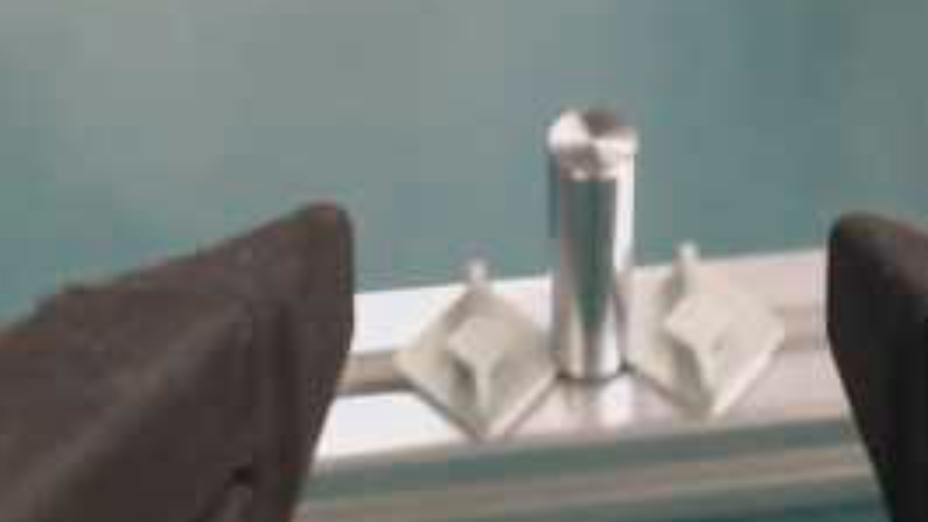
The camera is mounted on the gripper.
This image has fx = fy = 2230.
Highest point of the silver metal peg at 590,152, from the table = 0.083 m
